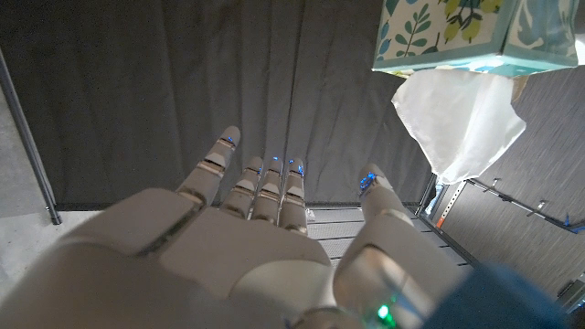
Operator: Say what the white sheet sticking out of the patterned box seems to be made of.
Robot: It seems to be made of thin tissue paper.
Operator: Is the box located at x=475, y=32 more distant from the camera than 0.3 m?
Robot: No
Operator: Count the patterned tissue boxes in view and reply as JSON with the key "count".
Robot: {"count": 1}
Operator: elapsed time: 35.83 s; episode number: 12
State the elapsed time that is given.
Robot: The elapsed time is 35.83 s.
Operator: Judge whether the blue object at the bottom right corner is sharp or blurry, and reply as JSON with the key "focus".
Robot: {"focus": "blurry"}
